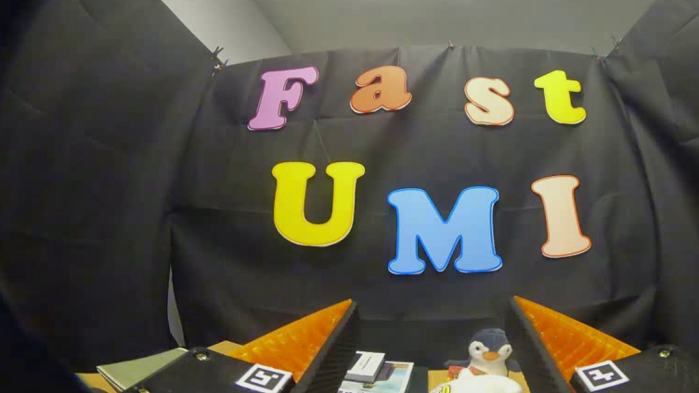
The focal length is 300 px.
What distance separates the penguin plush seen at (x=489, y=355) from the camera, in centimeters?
51.9 cm, roughly.
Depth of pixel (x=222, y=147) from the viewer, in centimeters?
About 116.9 cm.
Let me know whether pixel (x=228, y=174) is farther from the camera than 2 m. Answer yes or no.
No.
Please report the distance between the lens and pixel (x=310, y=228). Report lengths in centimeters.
I'd say 101.4 cm.
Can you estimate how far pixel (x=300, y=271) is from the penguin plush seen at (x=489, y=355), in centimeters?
About 65.9 cm apart.
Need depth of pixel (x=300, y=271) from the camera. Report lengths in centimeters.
99.2 cm, roughly.
